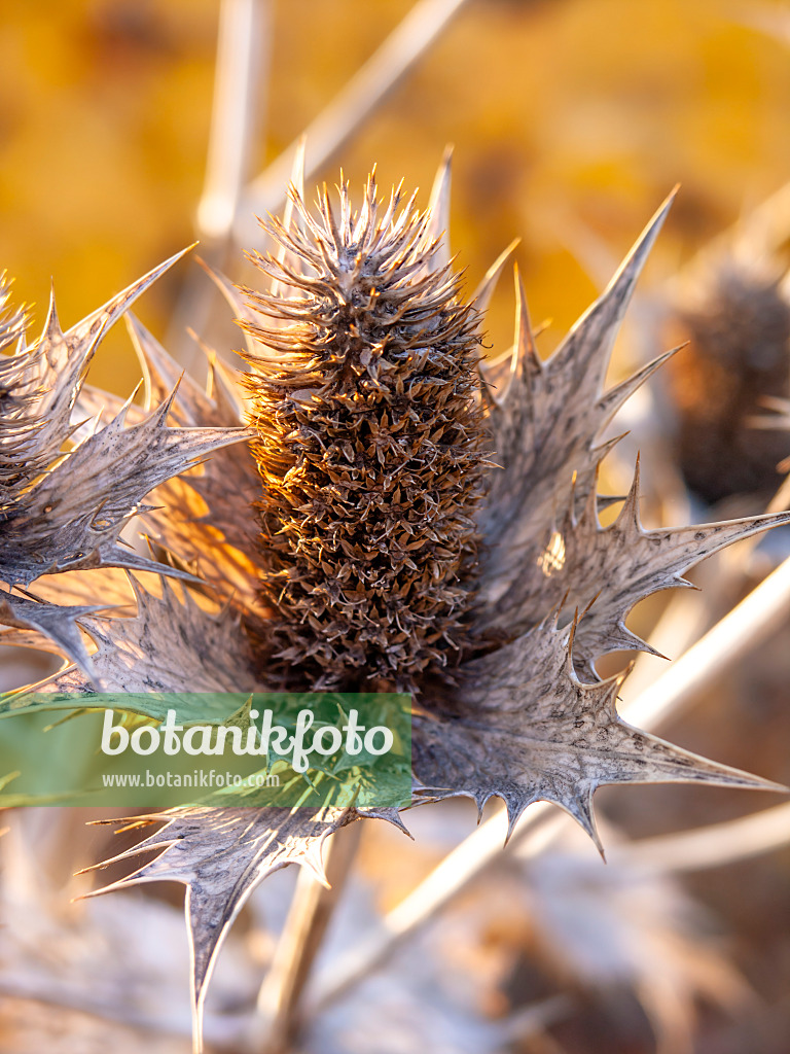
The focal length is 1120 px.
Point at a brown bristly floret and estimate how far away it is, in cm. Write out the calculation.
Pixel: (364, 446)
Edges: (368, 180), (378, 687)
Size in the image = sqrt((378 - 368)^2 + (687 - 180)^2) = 507 px
Physical size: about 3.9 cm
Distance from the camera = focal length * physical size / size in the image = 1120 * 3.9 / 507 = 8.6 cm
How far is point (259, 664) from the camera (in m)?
0.10
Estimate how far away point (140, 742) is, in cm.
9.3
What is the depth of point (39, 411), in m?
0.09
